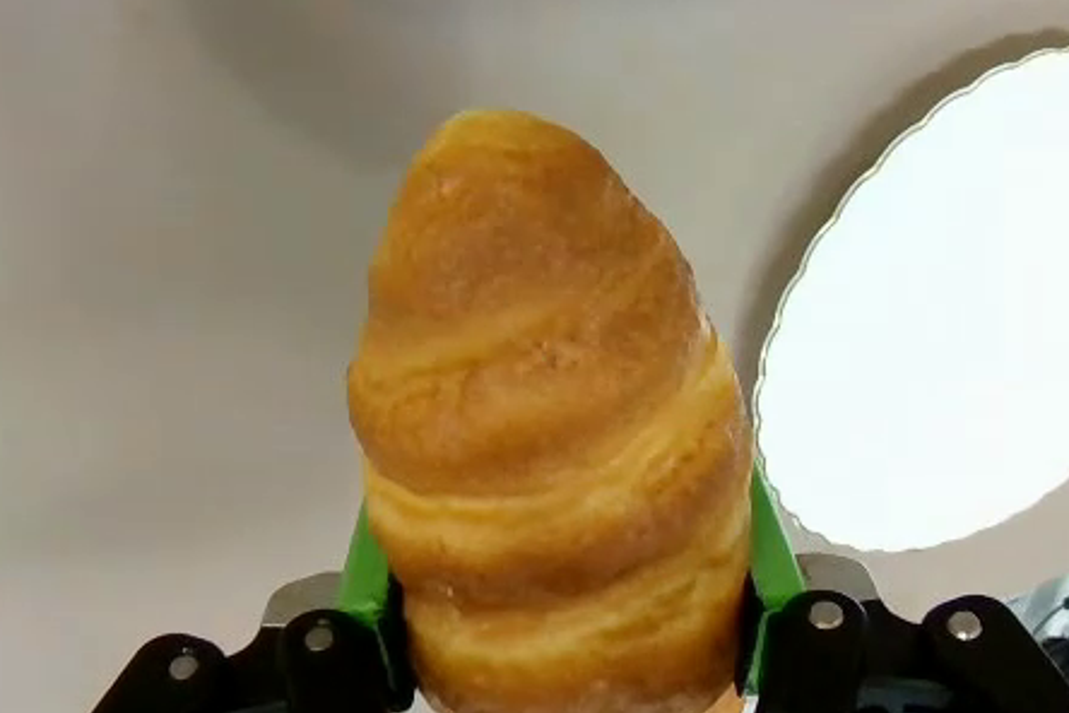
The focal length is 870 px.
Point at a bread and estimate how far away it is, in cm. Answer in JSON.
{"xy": [547, 408], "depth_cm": 9.7}
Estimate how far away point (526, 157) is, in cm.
9.8
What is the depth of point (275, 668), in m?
0.101
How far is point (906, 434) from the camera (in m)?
0.308
